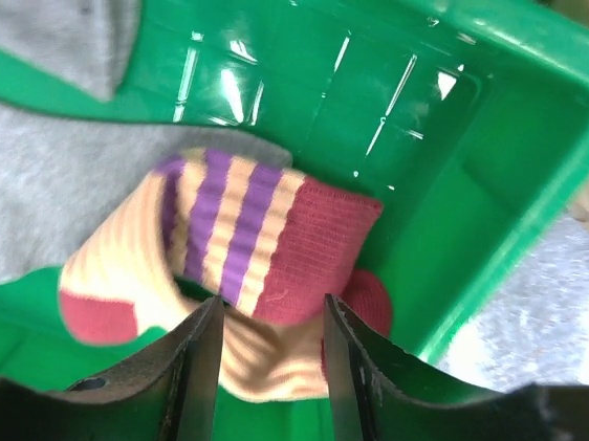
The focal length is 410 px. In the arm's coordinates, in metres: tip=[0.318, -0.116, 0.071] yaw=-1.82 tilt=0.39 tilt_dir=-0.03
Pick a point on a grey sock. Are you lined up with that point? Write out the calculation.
Grey sock: pixel (30, 182)
Going straight down, the gripper lands at: (280, 259)
Error right in the picture: about -0.119 m
Error up in the picture: about 0.025 m
Picture right, in the arm's axes = (cos(yaw), sin(yaw)) = (cos(-1.82), sin(-1.82)) = (-0.247, -0.969)
Picture up, in the arm's axes = (-sin(yaw), cos(yaw)) = (0.969, -0.247)
Move = error right * picture right + error up * picture up = -0.119 * (-0.247, -0.969) + 0.025 * (0.969, -0.247) = (0.054, 0.109) m
New position = tip + move = (0.318, -0.116) + (0.054, 0.109) = (0.372, -0.007) m
Distance to move = sqrt(0.054^2 + 0.109^2) = 0.122 m
Lined up (within 0.02 m)? 0.122 >= 0.02, so no
